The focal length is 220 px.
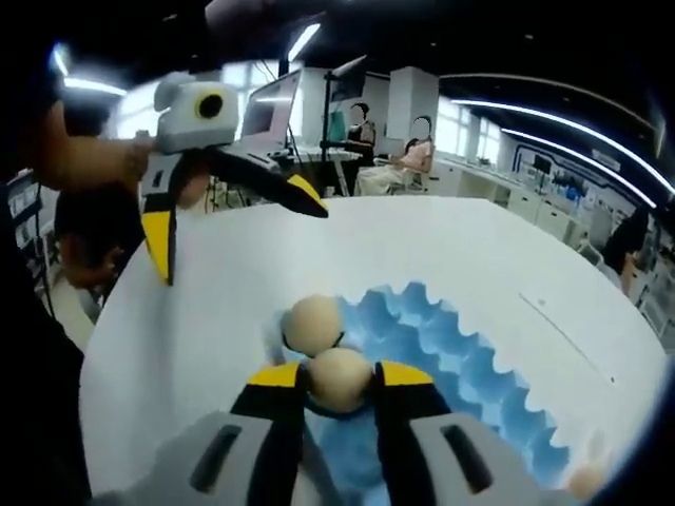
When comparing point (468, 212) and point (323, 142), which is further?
point (323, 142)

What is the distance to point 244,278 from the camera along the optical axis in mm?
248

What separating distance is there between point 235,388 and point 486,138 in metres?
7.003

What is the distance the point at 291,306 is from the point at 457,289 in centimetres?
20.4

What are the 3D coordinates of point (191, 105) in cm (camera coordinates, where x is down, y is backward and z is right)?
(-11.9, -10.9, -11.4)

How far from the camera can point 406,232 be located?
1.303 feet

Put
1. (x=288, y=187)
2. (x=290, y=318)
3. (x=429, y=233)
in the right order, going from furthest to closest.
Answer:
(x=429, y=233) > (x=288, y=187) > (x=290, y=318)

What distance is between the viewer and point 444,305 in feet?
0.595

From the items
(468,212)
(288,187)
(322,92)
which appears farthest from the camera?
(322,92)

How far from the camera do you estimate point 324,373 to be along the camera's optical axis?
100mm

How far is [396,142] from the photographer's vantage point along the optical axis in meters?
3.724

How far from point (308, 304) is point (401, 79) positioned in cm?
464.9

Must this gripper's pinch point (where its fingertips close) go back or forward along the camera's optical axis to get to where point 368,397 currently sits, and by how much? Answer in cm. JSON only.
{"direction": "back", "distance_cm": 2.3}

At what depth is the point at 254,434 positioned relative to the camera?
0.045 m

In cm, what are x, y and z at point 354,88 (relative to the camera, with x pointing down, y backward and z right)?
(-118.8, -118.5, 10.1)

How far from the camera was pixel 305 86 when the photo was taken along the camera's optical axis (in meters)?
3.221

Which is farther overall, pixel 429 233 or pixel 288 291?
pixel 429 233

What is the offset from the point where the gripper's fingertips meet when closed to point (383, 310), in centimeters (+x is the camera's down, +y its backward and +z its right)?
(-1.3, -5.5, 2.5)

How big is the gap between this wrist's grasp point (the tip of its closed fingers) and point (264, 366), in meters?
0.082

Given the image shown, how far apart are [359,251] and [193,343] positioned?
0.810 feet

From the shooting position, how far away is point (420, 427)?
0.162ft

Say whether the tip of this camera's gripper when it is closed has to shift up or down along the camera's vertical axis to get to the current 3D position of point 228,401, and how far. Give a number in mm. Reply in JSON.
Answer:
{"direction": "down", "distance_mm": 47}

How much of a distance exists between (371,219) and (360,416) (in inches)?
14.95

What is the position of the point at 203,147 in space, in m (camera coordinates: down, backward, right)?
(-0.099, -0.147, -0.120)

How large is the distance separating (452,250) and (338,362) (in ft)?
1.056

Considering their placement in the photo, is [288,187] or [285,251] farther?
[285,251]

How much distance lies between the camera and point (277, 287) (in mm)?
241
